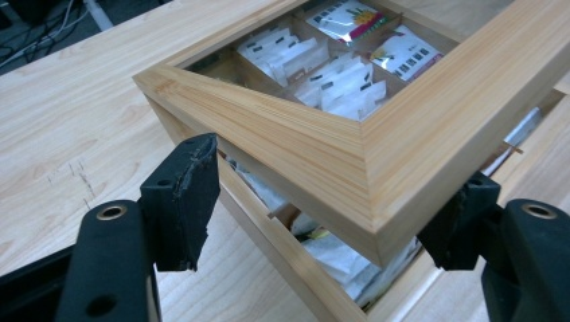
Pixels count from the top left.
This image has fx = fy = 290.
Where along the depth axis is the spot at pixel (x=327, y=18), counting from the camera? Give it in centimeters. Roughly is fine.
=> 27 centimeters
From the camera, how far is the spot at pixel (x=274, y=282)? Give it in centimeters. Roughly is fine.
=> 21 centimeters
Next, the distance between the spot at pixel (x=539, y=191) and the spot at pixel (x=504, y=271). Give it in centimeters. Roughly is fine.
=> 24 centimeters
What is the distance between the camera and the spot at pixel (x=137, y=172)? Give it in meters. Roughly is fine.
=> 0.27 meters
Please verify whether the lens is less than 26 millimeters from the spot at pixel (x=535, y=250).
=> No
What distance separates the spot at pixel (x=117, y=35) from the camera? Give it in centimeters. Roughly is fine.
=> 40 centimeters
